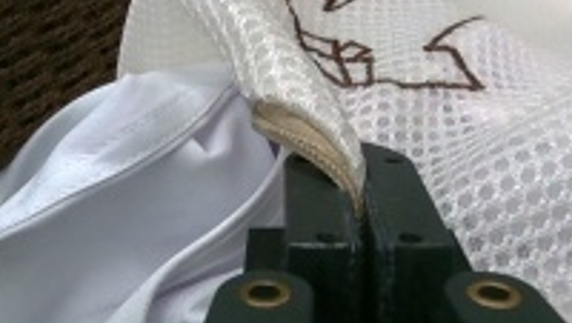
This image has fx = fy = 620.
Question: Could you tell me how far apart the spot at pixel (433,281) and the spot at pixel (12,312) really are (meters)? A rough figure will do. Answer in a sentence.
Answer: The real-world distance between the spot at pixel (433,281) and the spot at pixel (12,312) is approximately 0.10 m.

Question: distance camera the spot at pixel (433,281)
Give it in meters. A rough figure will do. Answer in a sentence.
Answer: The z-distance from the camera to the spot at pixel (433,281) is 0.08 m.

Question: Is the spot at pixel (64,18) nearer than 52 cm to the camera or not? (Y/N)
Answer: Y

